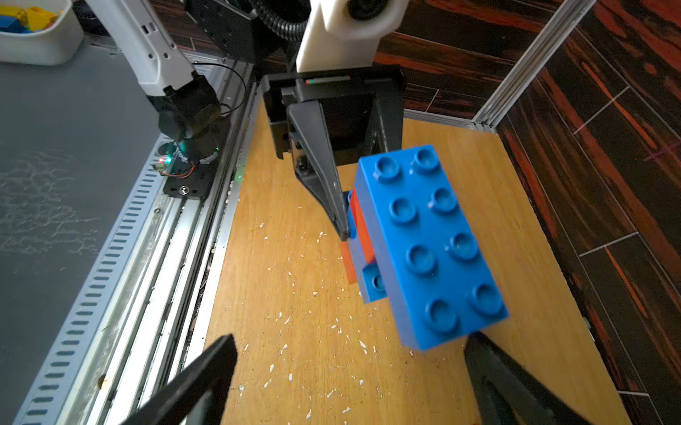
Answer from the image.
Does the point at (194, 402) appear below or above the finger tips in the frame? Below
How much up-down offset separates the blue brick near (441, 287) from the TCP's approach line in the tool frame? 1.2 inches up
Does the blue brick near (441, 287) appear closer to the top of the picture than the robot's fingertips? Yes
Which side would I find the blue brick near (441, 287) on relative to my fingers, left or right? Right
